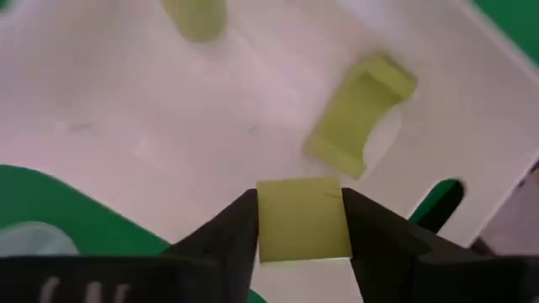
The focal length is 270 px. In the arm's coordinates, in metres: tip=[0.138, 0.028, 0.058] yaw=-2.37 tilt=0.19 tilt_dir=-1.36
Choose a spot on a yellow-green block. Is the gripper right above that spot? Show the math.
Yellow-green block: at (304, 220)
Going straight down, the gripper lands at: (297, 199)
Gap right in the image ≈ 0.000 m
Gap up in the image ≈ -0.001 m
Image right, in the arm's axes = (cos(yaw), sin(yaw)) = (cos(-2.37), sin(-2.37)) = (-0.717, -0.697)
Image up, in the arm's axes = (-sin(yaw), cos(yaw)) = (0.697, -0.717)
Move = gap right × image right + gap up × image up = 0.000 × (-0.717, -0.697) + (-0.001) × (0.697, -0.717) = (-0.001, 0.001) m
Goal = tip + move = (0.138, 0.028) + (-0.001, 0.001) = (0.137, 0.029) m
Distance to move = √((-0.001)² + 0.001²) = 0.001 m
Lined up (within 0.02 m)? 0.001 < 0.02, so yes
